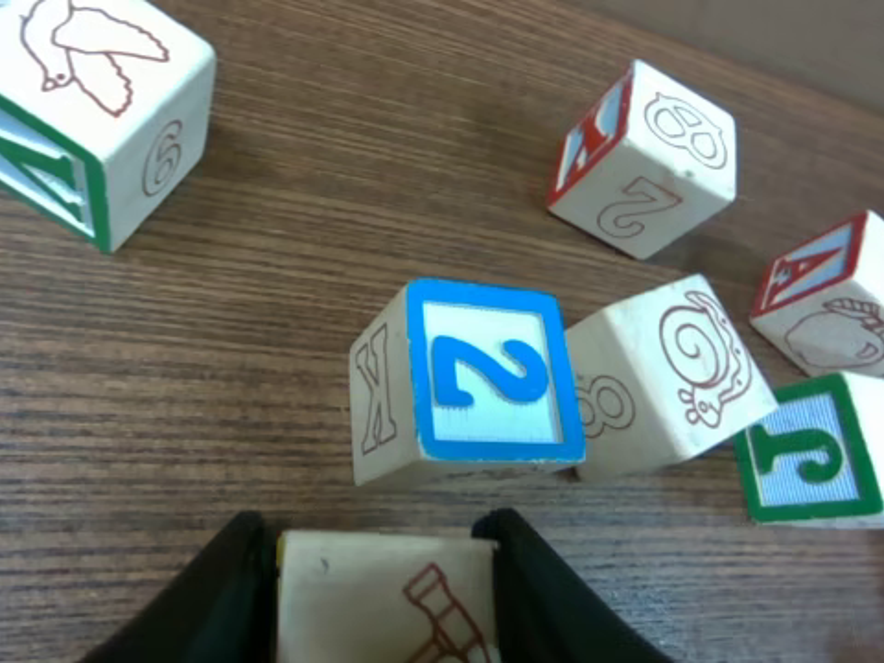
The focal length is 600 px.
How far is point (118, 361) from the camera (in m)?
0.11
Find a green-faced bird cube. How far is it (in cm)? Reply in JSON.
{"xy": [69, 109], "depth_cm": 9.2}
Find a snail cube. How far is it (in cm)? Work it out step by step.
Location: (676, 378)
Edges: (610, 304), (687, 459)
Span in the image = √((687 − 610)² + (459 − 304)²) = 173 px
Physical span ≈ 3.2 cm
Depth = focal length × physical span / span in the image = 600 × 3.2 / 173 = 11.1 cm
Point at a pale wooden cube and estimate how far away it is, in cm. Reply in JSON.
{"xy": [380, 604], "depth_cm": 7.9}
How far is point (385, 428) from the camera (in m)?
0.10
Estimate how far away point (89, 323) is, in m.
0.11
